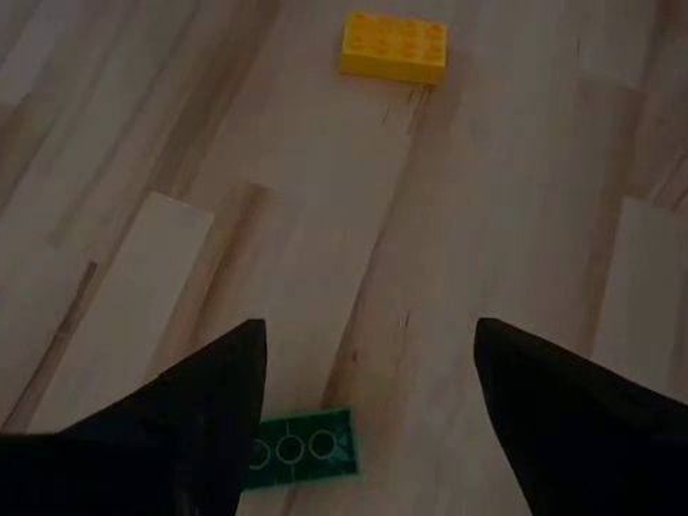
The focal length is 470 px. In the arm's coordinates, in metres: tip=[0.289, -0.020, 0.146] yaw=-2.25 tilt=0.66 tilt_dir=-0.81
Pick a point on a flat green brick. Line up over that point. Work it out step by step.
Flat green brick: pixel (300, 445)
Going straight down, the gripper lands at: (325, 382)
Error right in the picture ≈ -0.014 m
Error up in the picture ≈ -0.031 m
Picture right, in the arm's axes = (cos(yaw), sin(yaw)) = (cos(-2.25), sin(-2.25)) = (-0.628, -0.778)
Picture up, in the arm's axes = (-sin(yaw), cos(yaw)) = (0.778, -0.628)
Move = error right × picture right + error up × picture up = -0.014 × (-0.628, -0.778) + (-0.031) × (0.778, -0.628) = (-0.015, 0.030) m
Target = tip + move = (0.289, -0.020) + (-0.015, 0.030) = (0.274, 0.010) m
Length of the move = √((-0.015)² + 0.030²) = 0.034 m
Lined up before the move (within 0.02 m)? 0.034 ≥ 0.02, so no
